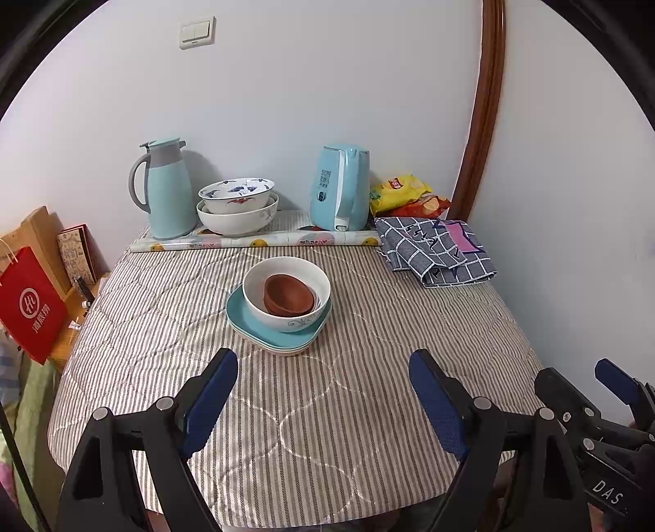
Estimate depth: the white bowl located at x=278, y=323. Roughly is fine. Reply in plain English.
It's about 31 cm away.

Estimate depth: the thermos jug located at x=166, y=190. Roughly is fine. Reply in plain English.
It's about 46 cm away.

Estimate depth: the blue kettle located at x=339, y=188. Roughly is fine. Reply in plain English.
It's about 51 cm away.

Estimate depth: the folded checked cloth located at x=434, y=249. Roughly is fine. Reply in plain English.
It's about 52 cm away.

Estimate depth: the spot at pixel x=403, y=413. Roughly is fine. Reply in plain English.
It's about 29 cm away.

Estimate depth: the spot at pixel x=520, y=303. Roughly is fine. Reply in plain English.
It's about 53 cm away.

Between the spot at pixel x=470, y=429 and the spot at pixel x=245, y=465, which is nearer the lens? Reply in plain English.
The closer one is the spot at pixel x=470, y=429.

